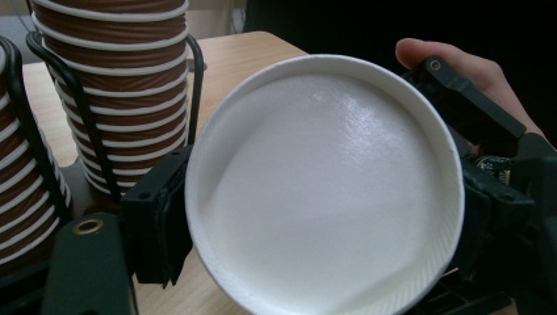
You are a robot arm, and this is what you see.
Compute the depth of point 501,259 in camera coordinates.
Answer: Estimated at 7.2 centimetres.
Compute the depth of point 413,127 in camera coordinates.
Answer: Estimated at 8.1 centimetres.
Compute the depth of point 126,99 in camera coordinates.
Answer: Estimated at 18.1 centimetres.
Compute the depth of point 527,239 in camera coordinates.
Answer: Estimated at 6.6 centimetres.
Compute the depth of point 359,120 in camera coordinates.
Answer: Estimated at 8.2 centimetres.
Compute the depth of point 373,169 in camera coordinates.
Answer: Estimated at 8.1 centimetres.
